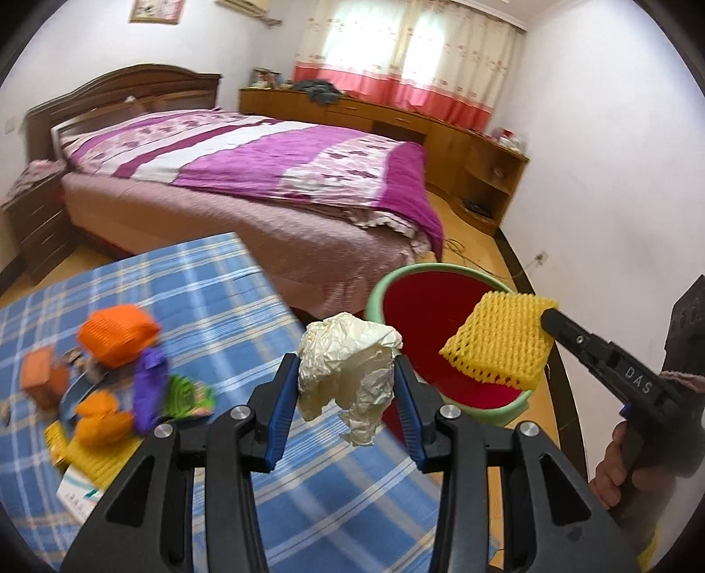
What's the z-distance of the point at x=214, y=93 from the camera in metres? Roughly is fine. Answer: 2.0 m
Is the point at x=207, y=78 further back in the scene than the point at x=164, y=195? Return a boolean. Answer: True
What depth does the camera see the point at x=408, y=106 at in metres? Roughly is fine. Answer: 2.6 m
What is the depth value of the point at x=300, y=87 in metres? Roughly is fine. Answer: 2.4 m
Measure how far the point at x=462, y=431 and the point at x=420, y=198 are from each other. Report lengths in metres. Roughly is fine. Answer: 0.8 m
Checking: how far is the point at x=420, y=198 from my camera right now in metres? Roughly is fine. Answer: 0.8 m
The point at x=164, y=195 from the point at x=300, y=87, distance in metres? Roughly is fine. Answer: 2.7 m
